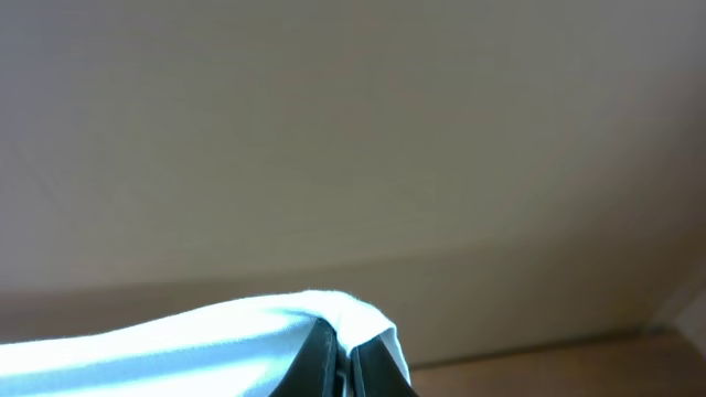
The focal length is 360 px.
(1) How far back from the lens is the point at (330, 183)? Use cm. Round it. Reply in plain English.
Solution: Somewhere near 34 cm.
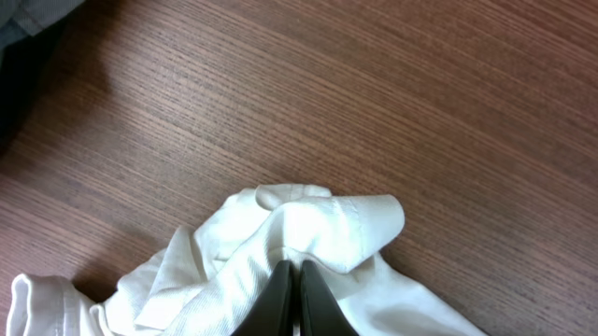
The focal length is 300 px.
(2) How far back from the lens is the point at (387, 62)? Use cm. Round it. Reply in plain English.
Solution: Somewhere near 17 cm.
